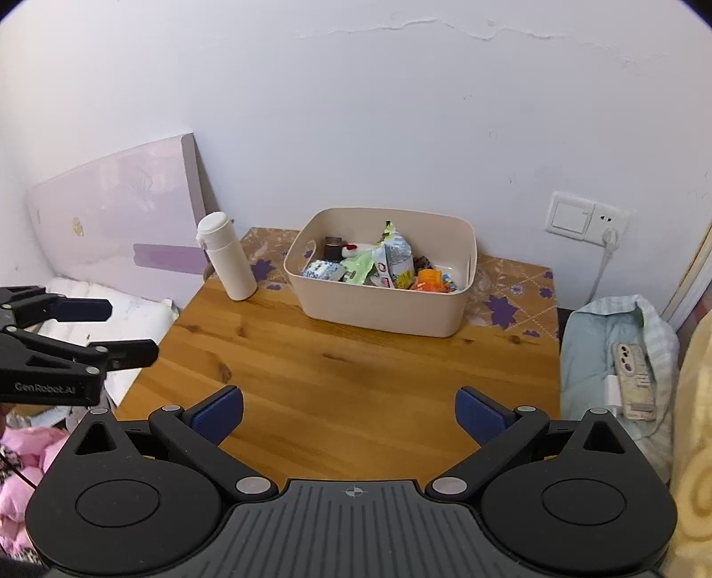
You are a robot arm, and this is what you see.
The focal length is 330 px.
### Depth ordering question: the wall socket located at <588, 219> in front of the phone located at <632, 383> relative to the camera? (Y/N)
N

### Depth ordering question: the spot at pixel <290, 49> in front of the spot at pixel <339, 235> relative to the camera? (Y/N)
Y

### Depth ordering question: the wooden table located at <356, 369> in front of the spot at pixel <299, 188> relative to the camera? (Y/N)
Y

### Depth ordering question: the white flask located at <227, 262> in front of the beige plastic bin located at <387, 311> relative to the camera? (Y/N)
N

